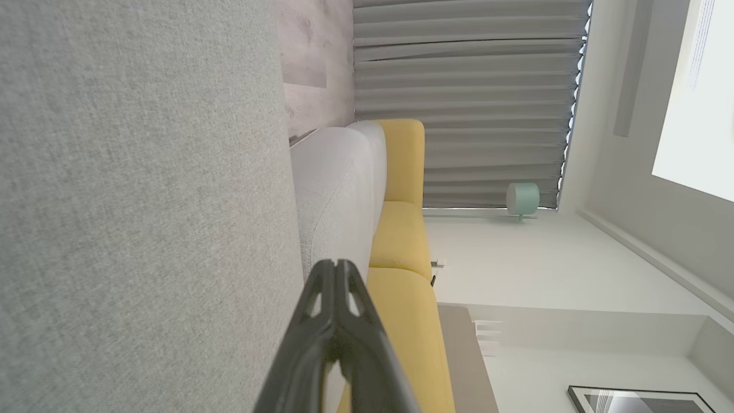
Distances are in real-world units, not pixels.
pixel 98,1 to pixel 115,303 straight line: 11.1 cm
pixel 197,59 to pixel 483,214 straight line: 372.1 cm
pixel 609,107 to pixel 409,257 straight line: 273.8 cm
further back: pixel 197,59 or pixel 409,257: pixel 409,257
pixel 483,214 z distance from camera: 368.8 cm
